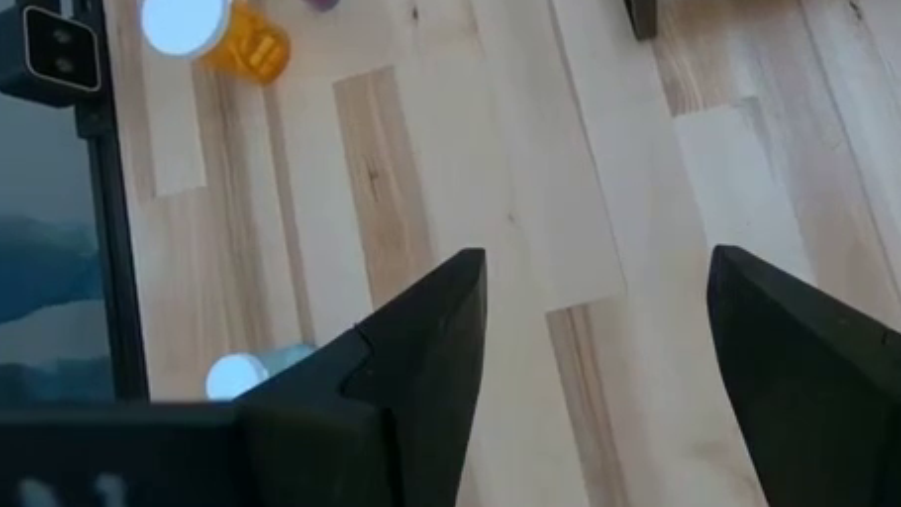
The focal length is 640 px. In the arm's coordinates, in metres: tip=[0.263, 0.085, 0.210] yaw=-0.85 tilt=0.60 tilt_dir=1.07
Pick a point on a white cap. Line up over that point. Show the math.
White cap: at (187, 4)
Where the gripper would land: (666, 287)
Offset right in the picture ≈ -0.223 m
Offset up in the picture ≈ 0.133 m
Picture right, in the arm's axes = (cos(yaw), sin(yaw)) = (cos(-0.85), sin(-0.85)) = (0.660, -0.751)
Picture up, in the arm's axes = (-sin(yaw), cos(yaw)) = (0.751, 0.660)
Move = offset right * picture right + offset up * picture up = -0.223 * (0.660, -0.751) + 0.133 * (0.751, 0.660) = (-0.047, 0.255) m
Target = tip + move = (0.263, 0.085) + (-0.047, 0.255) = (0.216, 0.340) m
Length of the move = sqrt((-0.047)^2 + 0.255^2) = 0.259 m
Lined up already (within 0.02 m)? 0.259 >= 0.02, so no
